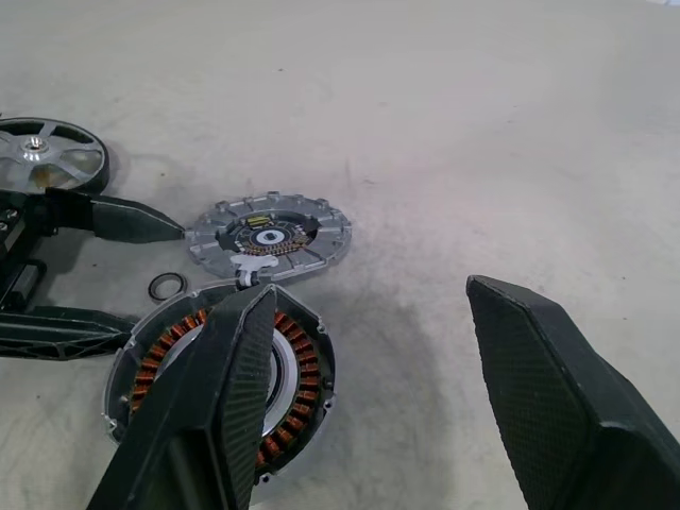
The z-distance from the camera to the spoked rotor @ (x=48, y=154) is 28 cm.
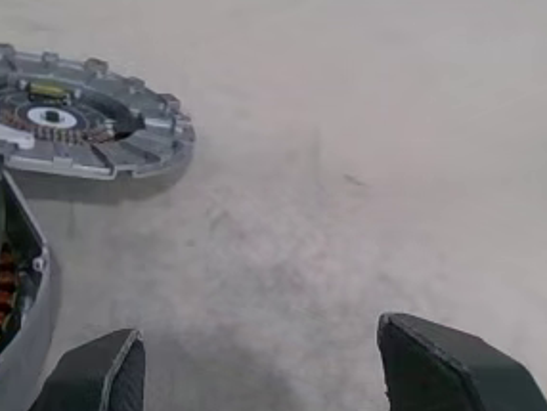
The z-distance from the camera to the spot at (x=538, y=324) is 23 cm.
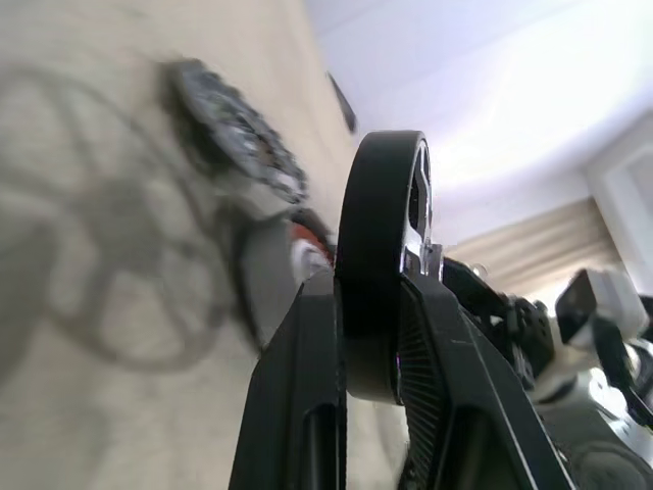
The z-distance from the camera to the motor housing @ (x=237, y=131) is 20 cm.
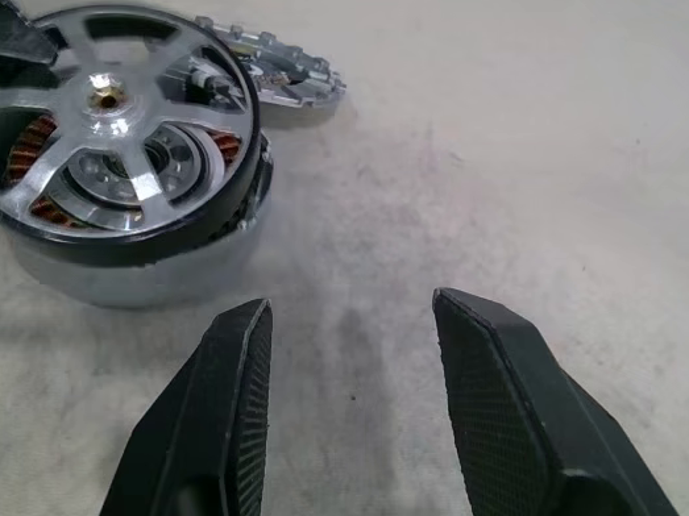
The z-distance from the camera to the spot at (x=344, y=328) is 17 cm.
